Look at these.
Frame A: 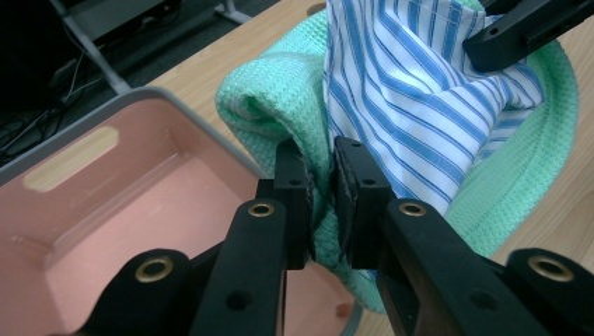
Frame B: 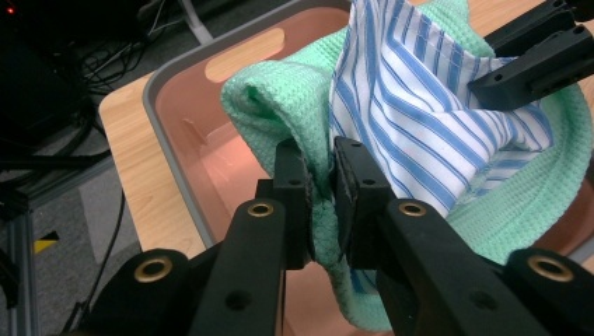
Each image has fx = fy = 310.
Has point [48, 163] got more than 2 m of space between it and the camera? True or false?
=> false
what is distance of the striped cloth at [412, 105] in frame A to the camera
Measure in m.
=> around 0.119 m
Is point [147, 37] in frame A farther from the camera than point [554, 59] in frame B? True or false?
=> true
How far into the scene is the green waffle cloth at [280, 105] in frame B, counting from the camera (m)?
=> around 0.093 m
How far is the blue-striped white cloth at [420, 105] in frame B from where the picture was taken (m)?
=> around 0.118 m
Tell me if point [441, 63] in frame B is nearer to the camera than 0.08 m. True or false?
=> false
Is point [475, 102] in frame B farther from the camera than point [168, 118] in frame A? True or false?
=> false
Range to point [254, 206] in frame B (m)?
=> around 0.076 m
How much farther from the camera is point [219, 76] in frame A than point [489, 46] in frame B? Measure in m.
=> 0.285 m
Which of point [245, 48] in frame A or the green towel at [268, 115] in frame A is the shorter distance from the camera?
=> the green towel at [268, 115] in frame A
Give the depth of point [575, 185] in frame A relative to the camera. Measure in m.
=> around 0.253 m
